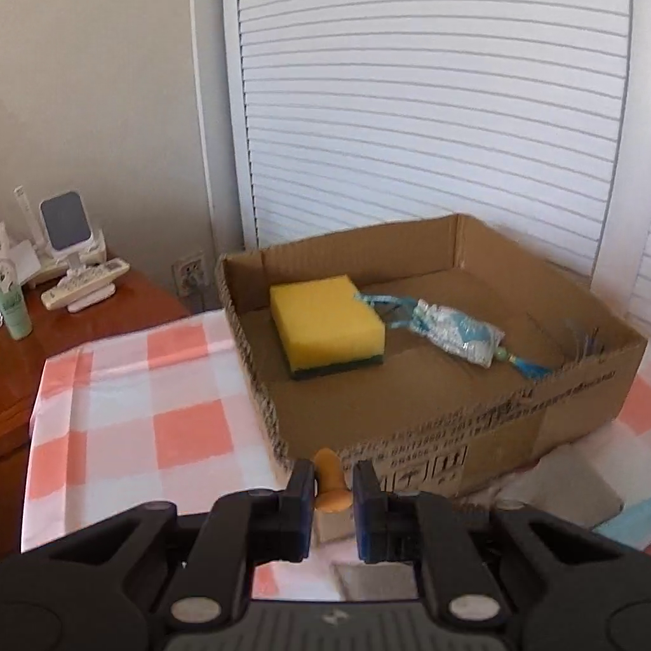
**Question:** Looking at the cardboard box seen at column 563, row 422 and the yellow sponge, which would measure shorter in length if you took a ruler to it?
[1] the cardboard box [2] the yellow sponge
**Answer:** 2

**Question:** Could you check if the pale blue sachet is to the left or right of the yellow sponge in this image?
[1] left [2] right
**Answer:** 2

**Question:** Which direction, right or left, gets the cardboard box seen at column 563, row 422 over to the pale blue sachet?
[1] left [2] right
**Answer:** 1

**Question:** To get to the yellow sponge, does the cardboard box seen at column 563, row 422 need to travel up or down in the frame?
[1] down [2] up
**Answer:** 2

